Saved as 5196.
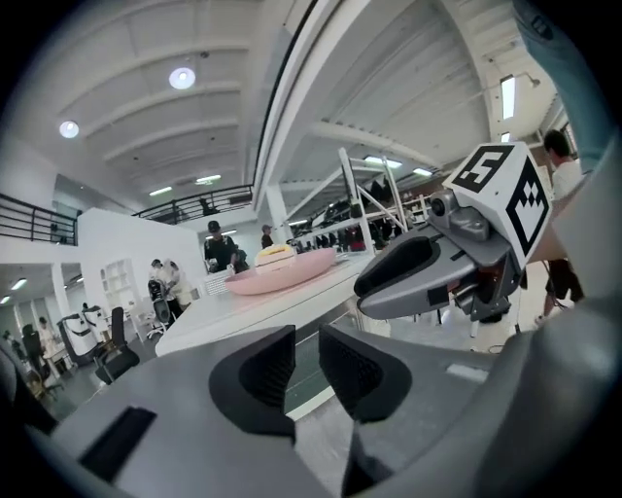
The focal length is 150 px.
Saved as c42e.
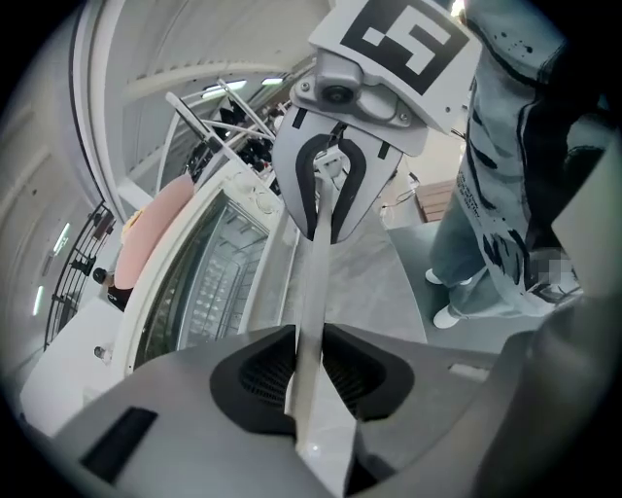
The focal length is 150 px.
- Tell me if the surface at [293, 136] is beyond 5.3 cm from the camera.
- yes
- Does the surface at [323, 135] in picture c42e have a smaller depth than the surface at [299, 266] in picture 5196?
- yes
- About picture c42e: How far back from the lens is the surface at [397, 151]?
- about 8.7 cm
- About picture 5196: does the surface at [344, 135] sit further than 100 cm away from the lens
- yes
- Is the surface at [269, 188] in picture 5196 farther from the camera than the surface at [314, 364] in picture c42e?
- yes
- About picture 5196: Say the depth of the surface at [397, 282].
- about 10.4 cm
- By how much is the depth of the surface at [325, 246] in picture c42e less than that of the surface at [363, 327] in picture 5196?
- 17.6 cm
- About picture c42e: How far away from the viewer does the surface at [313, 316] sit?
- about 10.7 cm
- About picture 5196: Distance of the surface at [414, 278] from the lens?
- about 9.6 cm
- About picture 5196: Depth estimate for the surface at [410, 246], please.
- about 14.0 cm
